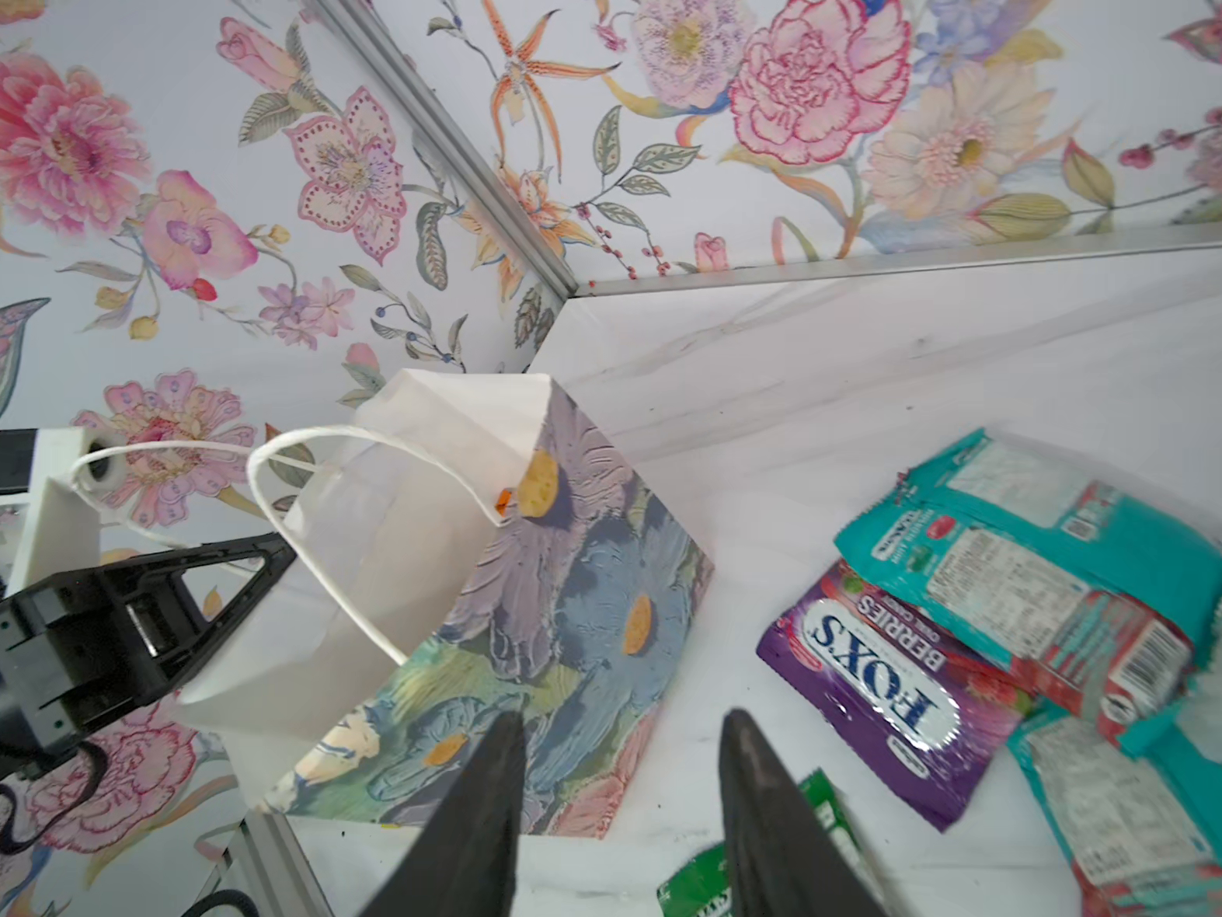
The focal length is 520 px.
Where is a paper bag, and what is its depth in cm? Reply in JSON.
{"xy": [539, 613], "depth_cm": 24.8}
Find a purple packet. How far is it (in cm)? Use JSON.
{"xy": [923, 707], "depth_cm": 29.9}
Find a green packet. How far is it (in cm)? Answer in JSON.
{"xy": [694, 898], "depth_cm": 32.6}
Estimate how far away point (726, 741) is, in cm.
8.9
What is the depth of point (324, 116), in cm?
59.3
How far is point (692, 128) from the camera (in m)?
0.534
